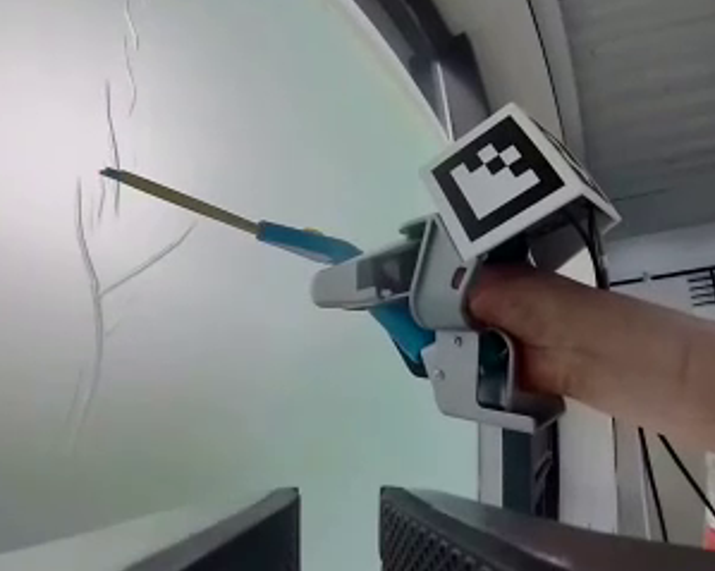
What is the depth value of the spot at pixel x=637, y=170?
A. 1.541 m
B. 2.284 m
B.
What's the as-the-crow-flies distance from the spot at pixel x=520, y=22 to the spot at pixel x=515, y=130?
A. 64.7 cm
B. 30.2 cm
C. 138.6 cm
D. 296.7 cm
C.
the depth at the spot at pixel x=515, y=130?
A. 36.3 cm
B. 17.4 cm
B.
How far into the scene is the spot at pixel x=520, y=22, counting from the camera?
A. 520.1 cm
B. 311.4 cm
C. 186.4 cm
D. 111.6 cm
D.
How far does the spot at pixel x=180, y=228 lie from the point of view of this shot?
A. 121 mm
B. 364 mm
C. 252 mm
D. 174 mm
C.
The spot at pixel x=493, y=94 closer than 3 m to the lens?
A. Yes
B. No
A.
